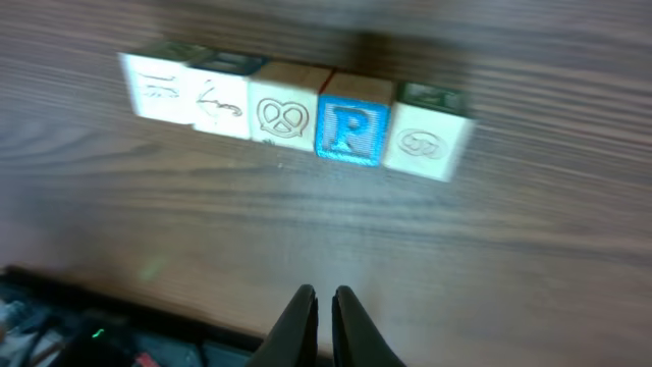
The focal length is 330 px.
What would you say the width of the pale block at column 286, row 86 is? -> 30 millimetres
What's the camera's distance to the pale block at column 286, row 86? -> 137 millimetres
